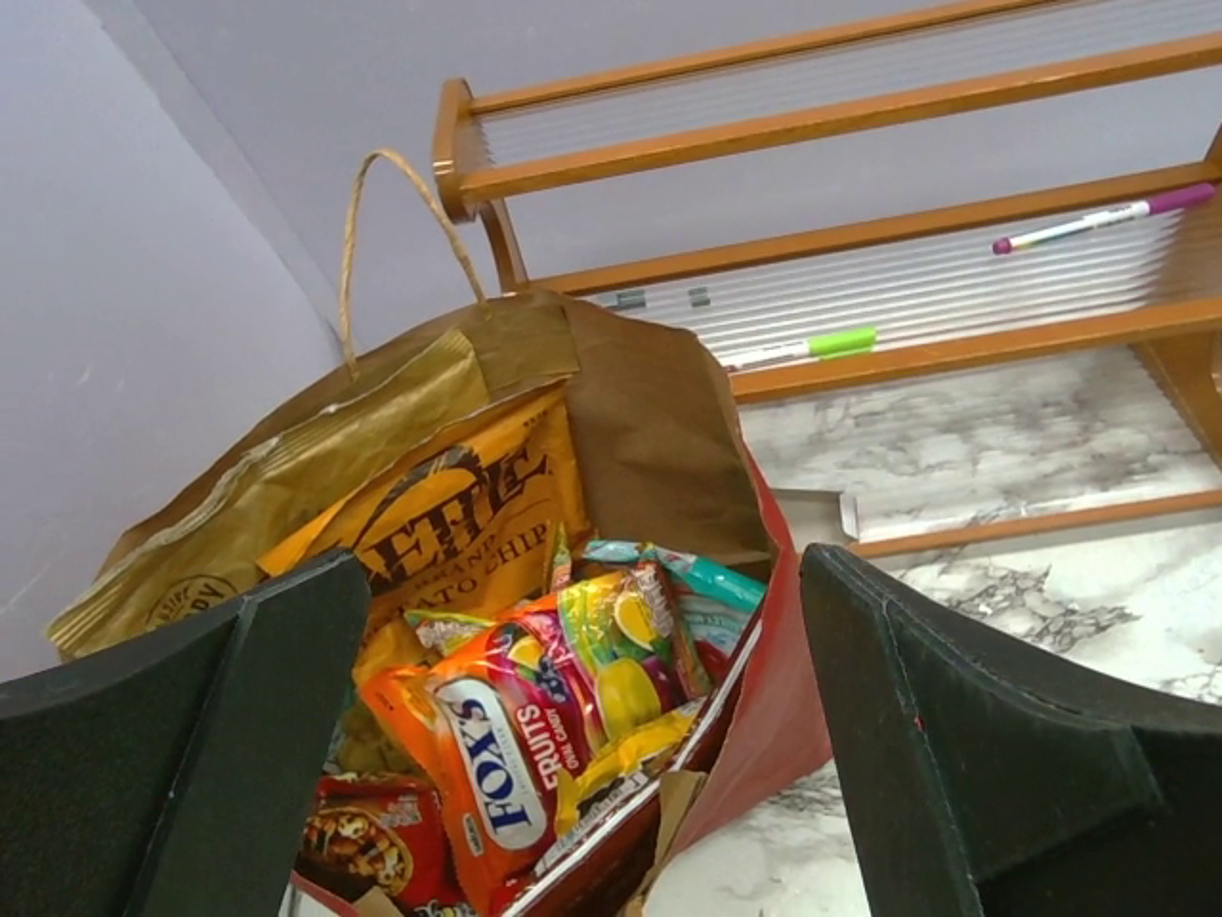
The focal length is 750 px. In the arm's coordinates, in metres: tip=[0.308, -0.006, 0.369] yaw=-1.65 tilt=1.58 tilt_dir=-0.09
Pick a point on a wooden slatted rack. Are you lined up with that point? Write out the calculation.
Wooden slatted rack: pixel (1169, 329)
Going straight down, the gripper lands at: (660, 786)
Offset right in the image ≈ 0.296 m
Offset up in the image ≈ 0.244 m
Image right, in the arm's axes = (cos(yaw), sin(yaw)) = (cos(-1.65), sin(-1.65)) = (-0.079, -0.997)
Image up, in the arm's axes = (-sin(yaw), cos(yaw)) = (0.997, -0.079)
Move = offset right · image right + offset up · image up = 0.296 · (-0.079, -0.997) + 0.244 · (0.997, -0.079) = (0.220, -0.314) m
New position = tip + move = (0.308, -0.006) + (0.220, -0.314) = (0.528, -0.320) m
Distance to move = √(0.220² + (-0.314)²) = 0.383 m
Lined up (within 0.02 m)? 0.383 ≥ 0.02, so no
